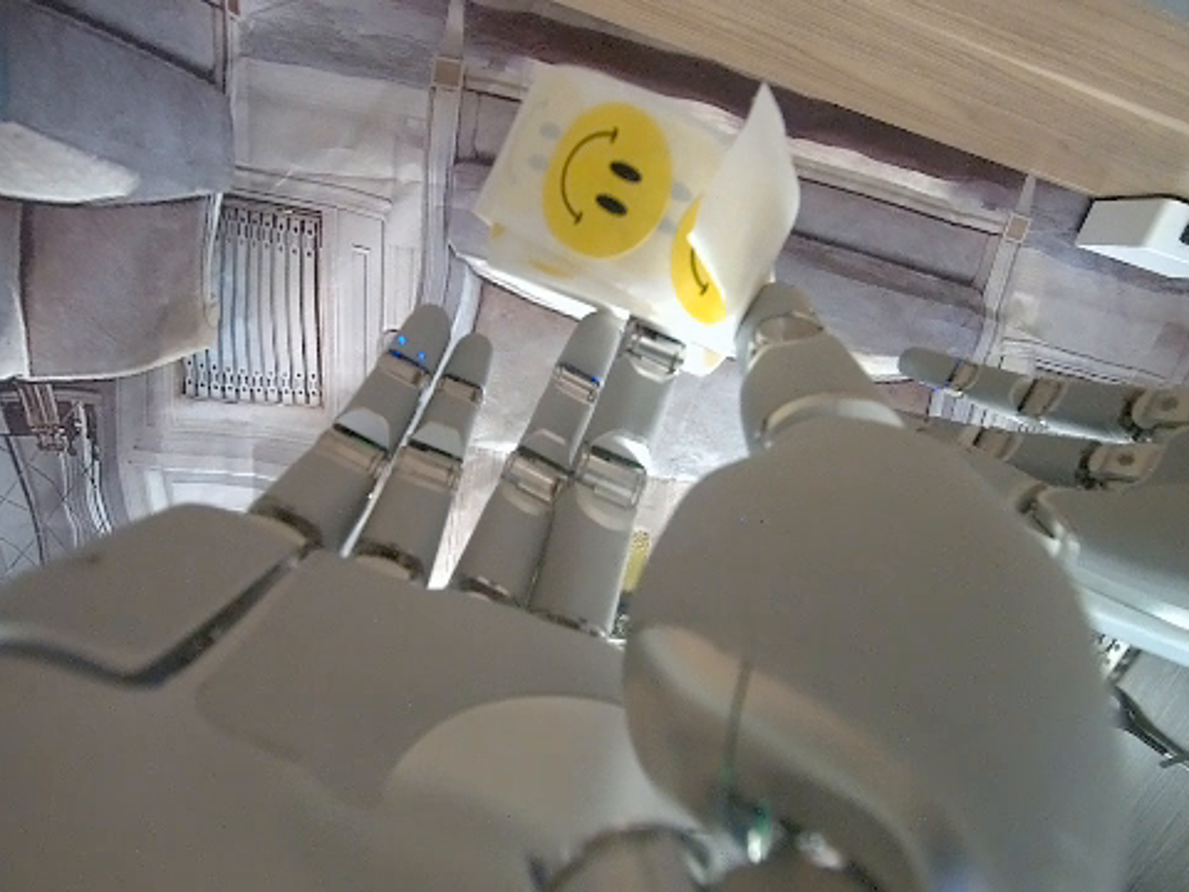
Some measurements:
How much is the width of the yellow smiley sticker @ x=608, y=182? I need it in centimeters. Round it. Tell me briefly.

3 centimetres wide.

